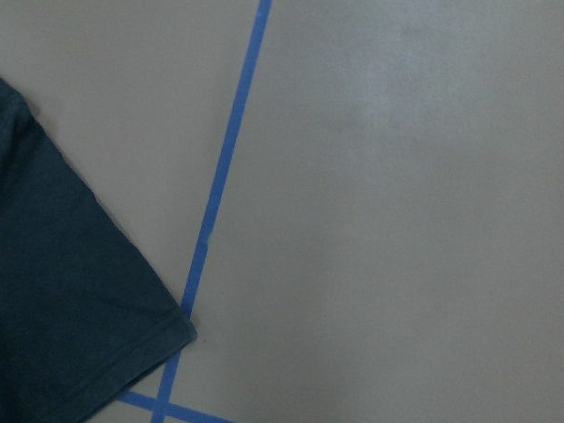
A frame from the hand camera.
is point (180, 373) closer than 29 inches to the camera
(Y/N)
Y
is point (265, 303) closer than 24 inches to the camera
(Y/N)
Y
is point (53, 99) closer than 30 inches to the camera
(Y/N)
Y
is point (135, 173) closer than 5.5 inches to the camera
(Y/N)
N
